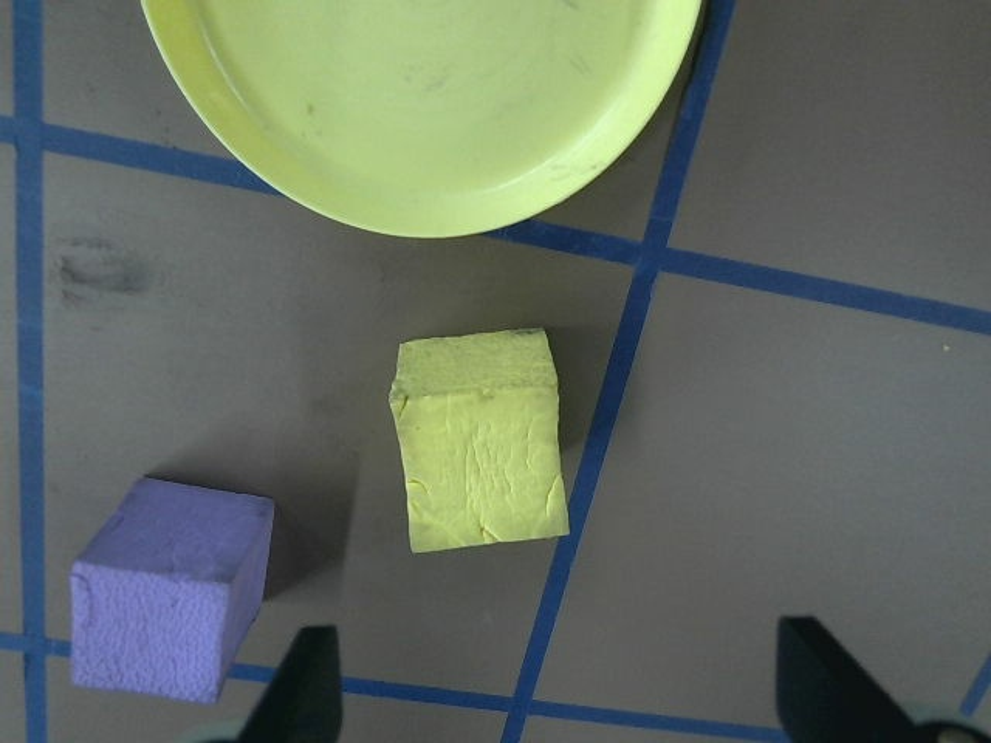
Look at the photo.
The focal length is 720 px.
is the purple block seen at (166, 581) over 10 centimeters wide
[A] No
[B] Yes
A
What distance separates the yellow plate seen at (408, 116) from the camera?
[A] 13.9 centimeters
[B] 26.0 centimeters
B
